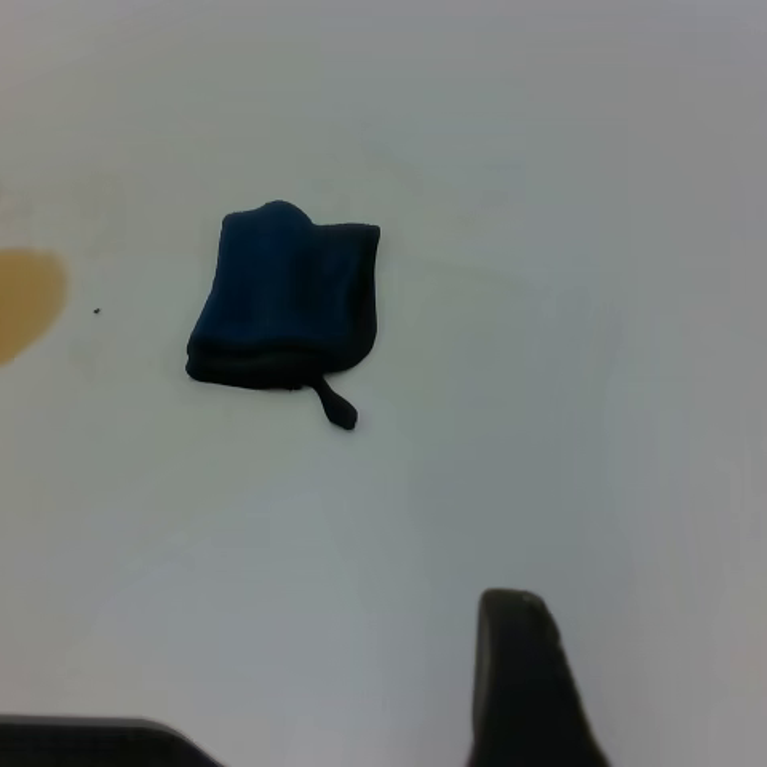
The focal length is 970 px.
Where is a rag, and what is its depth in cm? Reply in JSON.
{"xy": [288, 301], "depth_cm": 56.6}
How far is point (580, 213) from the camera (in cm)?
60.2
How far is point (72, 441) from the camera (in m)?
0.546
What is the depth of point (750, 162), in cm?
61.3
